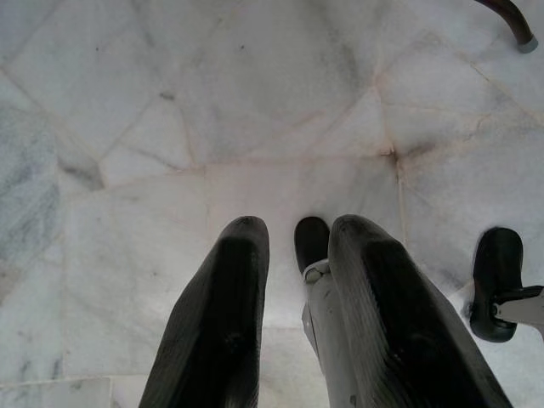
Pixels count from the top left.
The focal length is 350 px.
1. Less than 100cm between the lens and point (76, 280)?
yes
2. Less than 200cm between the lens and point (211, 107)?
yes
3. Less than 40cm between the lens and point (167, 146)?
no
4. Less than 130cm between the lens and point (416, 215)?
yes
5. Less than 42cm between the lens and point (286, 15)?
no
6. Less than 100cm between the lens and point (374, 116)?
yes
